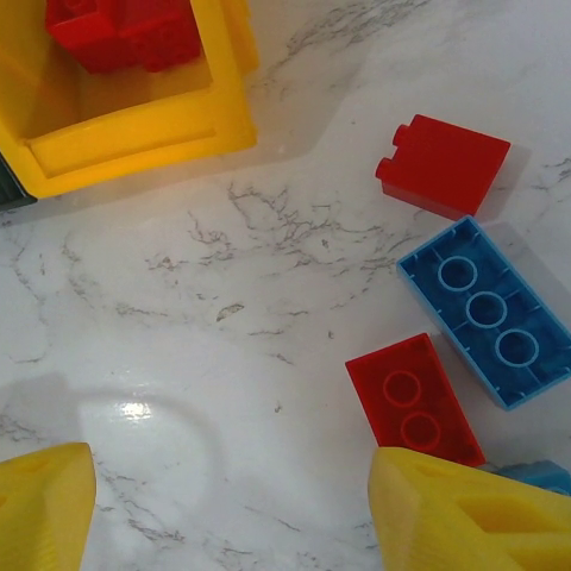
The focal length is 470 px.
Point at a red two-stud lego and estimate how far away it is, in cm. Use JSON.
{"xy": [414, 397], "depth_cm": 16.8}
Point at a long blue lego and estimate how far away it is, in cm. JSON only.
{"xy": [490, 312], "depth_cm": 16.7}
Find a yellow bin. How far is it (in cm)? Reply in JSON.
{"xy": [135, 138], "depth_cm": 21.2}
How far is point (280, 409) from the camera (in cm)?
20.7
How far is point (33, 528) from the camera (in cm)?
6.8
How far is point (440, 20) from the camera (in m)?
0.210
